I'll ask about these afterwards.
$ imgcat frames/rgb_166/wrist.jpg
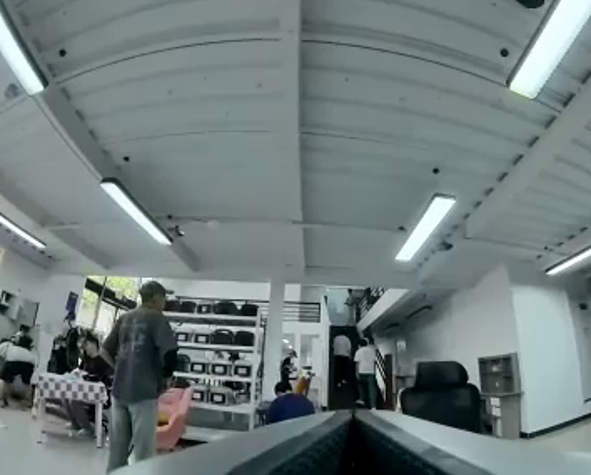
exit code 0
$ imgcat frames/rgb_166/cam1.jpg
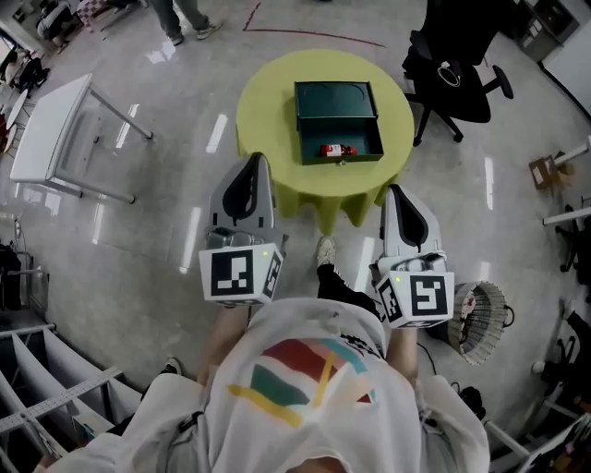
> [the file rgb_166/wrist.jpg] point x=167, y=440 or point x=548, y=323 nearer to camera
point x=167, y=440
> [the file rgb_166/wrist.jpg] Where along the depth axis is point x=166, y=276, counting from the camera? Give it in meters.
4.12
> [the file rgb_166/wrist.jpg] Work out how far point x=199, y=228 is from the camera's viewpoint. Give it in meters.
3.31
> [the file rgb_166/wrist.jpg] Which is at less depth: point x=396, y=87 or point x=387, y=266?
point x=396, y=87
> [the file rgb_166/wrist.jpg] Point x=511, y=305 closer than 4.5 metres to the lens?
Yes
